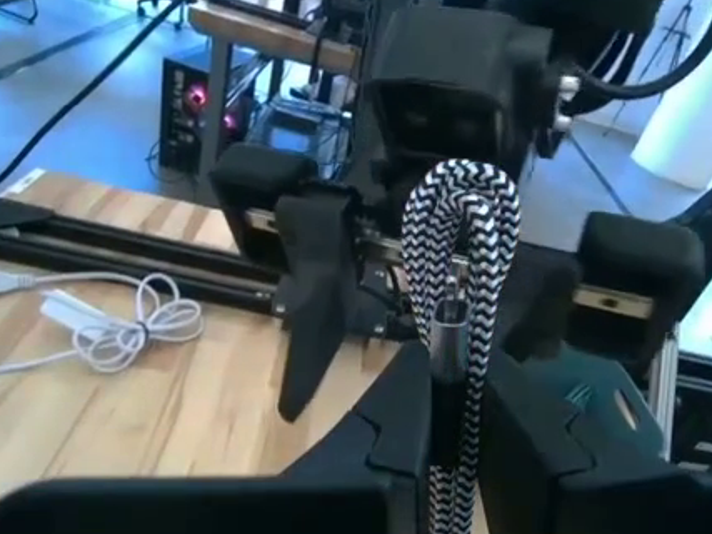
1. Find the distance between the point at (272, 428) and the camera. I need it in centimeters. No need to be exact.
Roughly 48 cm from the viewpoint.
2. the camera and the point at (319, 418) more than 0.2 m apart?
yes
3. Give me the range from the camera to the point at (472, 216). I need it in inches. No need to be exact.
The point at (472, 216) sits about 4 in away.
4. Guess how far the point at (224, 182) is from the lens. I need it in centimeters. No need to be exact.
Somewhere near 22 cm.
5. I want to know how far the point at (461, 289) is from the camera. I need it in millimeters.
About 102 mm from the camera.
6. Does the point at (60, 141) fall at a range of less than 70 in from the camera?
no
